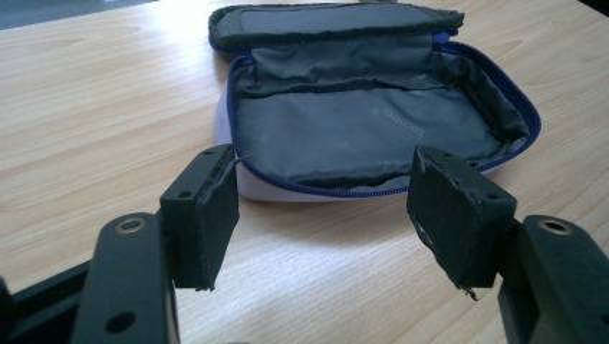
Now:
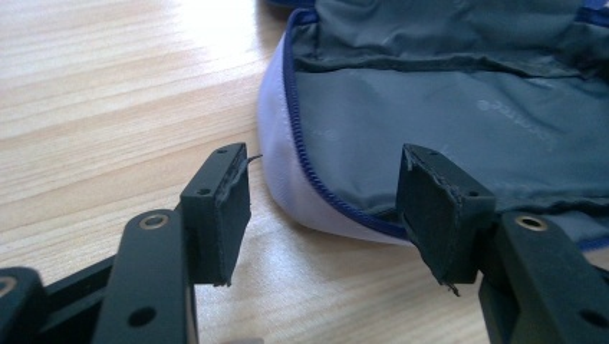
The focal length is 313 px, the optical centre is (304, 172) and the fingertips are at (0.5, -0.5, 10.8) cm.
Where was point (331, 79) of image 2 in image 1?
[266, 102]
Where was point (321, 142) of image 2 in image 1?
[257, 145]
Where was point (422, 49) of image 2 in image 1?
[333, 76]
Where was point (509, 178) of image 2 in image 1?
[388, 157]
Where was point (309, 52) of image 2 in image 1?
[251, 84]
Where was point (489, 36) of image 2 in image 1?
[378, 64]
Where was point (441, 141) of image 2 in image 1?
[344, 138]
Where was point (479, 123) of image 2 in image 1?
[372, 124]
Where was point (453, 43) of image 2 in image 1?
[354, 71]
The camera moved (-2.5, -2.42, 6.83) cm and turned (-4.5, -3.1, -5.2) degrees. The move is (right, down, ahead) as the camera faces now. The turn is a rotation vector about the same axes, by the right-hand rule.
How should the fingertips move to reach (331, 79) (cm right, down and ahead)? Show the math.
Same point in image 1: (266, 102)
Lens distortion: small
Corrected for the turn = (266, 102) rotated by (4.5, 3.1, 5.2) degrees = (290, 74)
Disparity in x = 290 − 331 = -41 px
Pixels from centre = 290 − 304 = -14 px
Depth = (focal length × move right − pixels from centre × move ahead) ÷ disparity = (313 × (-2.5) − (-14) × 6.83) ÷ (-41) = (-782.5 − (-95.62)) ÷ (-41) = -686.88 ÷ (-41) = 16.8 cm
Right of the camera = (x − centre x) × depth ÷ focal length = (331 − 304) × 16.8 ÷ 313 = 1.4 cm
Down from the camera = (y − centre y) × depth ÷ focal length = (79 − 172) × 16.8 ÷ 313 = -5.0 cm
From the fingertips = (right, down, depth) − fingertips = (1.4, -5.0, 16.8) − (0.5, -0.5, 10.8) = (0.9, -4.5, 6.0) cm
Between the fingers? no
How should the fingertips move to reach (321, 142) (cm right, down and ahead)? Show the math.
Same point in image 1: (257, 145)
Lens distortion: small
Corrected for the turn = (257, 145) rotated by (4.5, 3.1, 5.2) degrees = (278, 117)
Disparity in x = 278 − 321 = -43 px
Pixels from centre = 278 − 304 = -26 px
Depth = (focal length × move right − pixels from centre × move ahead) ÷ disparity = (313 × (-2.5) − (-26) × 6.83) ÷ (-43) = (-782.5 − (-177.58)) ÷ (-43) = -604.92 ÷ (-43) = 14.1 cm
Right of the camera = (x − centre x) × depth ÷ focal length = (321 − 304) × 14.1 ÷ 313 = 0.8 cm
Down from the camera = (y − centre y) × depth ÷ focal length = (142 − 172) × 14.1 ÷ 313 = -1.4 cm
From the fingertips = (right, down, depth) − fingertips = (0.8, -1.4, 14.1) − (0.5, -0.5, 10.8) = (0.3, -0.9, 3.3) cm
Between the fingers? no
